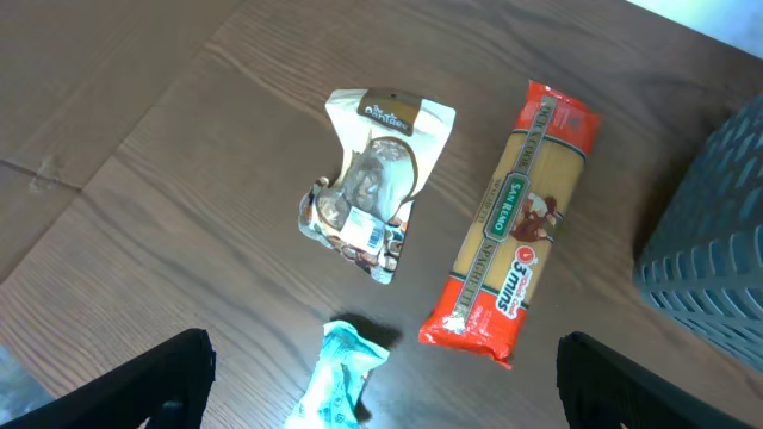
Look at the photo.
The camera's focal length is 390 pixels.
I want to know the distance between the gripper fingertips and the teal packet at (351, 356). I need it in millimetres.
Approx. 303 millimetres
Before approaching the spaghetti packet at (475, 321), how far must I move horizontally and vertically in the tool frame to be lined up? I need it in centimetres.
9.2 centimetres right and 19.5 centimetres down
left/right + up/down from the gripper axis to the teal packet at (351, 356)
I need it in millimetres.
32 millimetres left and 219 millimetres down
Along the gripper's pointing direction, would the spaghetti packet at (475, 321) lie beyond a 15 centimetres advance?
Yes
